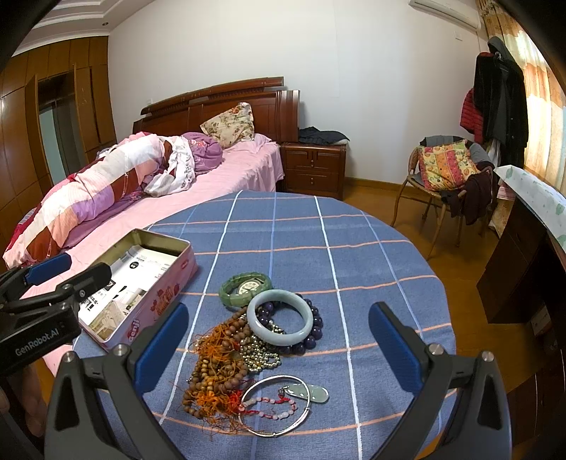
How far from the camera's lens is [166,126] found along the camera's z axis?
6.198ft

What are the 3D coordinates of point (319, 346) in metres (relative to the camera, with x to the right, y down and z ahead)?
(0.048, 0.114, 0.215)

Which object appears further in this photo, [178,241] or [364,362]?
[178,241]

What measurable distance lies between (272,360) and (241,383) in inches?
1.64

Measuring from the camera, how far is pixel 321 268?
1.022 ft

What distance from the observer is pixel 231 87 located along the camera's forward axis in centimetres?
160.9

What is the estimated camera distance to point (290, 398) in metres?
0.17

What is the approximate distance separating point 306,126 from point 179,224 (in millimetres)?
1817

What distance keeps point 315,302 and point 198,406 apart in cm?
18.7

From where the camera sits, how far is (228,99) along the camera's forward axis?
5.425 feet

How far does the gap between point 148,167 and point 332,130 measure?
5.249ft

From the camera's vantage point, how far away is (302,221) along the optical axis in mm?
409

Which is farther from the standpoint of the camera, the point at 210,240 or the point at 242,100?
the point at 242,100

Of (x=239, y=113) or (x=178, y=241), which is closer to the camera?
(x=178, y=241)

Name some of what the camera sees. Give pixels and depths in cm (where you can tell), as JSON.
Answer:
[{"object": "silver hoop", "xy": [276, 407]}, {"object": "blue checked tablecloth", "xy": [301, 234], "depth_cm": 37.9}]

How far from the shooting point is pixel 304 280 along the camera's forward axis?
298 millimetres

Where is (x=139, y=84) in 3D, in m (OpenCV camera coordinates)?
(-1.714, -1.990, 1.779)

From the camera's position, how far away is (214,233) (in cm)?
39.8
